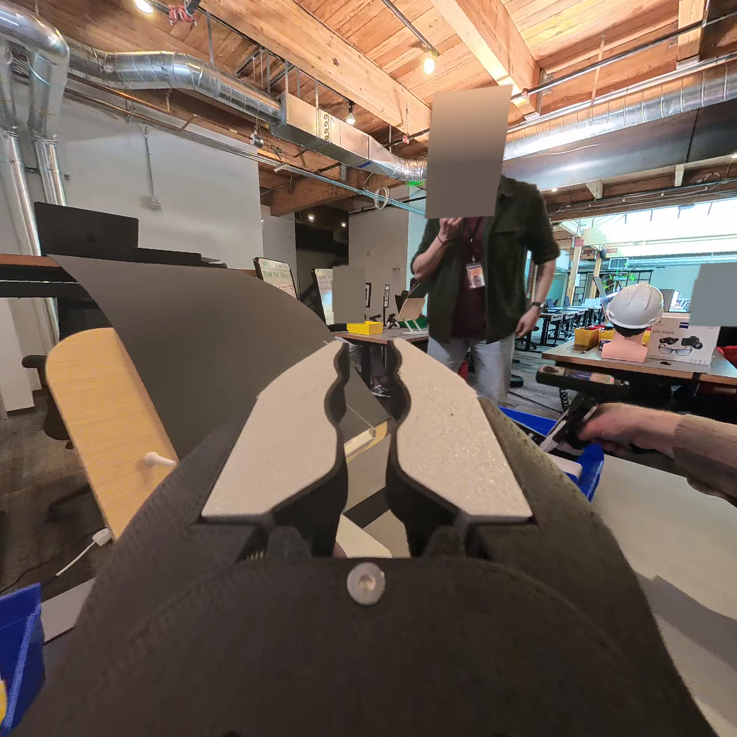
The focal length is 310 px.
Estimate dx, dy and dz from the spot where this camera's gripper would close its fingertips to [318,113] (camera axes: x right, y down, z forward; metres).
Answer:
(-0.511, -2.566, 2.985)

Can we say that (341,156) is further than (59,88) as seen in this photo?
Yes

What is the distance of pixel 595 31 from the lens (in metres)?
2.842

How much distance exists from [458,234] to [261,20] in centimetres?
261.5

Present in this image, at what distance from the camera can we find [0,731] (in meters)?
0.184

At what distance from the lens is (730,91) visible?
2.415 m

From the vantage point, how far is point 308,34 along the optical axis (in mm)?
2698

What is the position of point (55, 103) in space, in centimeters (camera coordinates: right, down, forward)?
(-240.4, -203.6, 237.5)

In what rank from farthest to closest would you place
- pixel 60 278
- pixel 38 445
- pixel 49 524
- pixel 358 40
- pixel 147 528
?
pixel 358 40 → pixel 38 445 → pixel 49 524 → pixel 60 278 → pixel 147 528

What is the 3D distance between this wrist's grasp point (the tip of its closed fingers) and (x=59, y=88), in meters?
3.633

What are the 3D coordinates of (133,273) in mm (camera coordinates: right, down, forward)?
(-326, -132, 429)

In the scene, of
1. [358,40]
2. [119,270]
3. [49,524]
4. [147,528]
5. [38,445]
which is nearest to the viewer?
[147,528]

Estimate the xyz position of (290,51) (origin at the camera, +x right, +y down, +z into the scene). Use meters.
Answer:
(-0.667, -2.693, 2.628)

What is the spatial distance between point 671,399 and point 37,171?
5459 mm

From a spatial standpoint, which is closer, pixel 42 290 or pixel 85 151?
pixel 42 290

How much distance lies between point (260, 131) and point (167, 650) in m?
4.512

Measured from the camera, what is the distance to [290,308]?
518mm

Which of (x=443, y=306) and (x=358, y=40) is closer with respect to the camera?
(x=443, y=306)

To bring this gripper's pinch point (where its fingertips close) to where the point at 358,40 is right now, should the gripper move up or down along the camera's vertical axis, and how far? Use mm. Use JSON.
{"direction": "up", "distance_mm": 3139}

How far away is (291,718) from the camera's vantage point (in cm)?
3.7

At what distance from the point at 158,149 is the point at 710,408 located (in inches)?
217.91

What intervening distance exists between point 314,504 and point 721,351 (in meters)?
2.890

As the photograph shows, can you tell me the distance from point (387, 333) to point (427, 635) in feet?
9.554

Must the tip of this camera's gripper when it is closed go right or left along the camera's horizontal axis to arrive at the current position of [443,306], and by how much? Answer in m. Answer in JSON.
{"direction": "right", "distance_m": 0.379}

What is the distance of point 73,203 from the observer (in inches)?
123.71

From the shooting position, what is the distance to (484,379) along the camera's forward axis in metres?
1.637

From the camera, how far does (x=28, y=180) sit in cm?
289.0
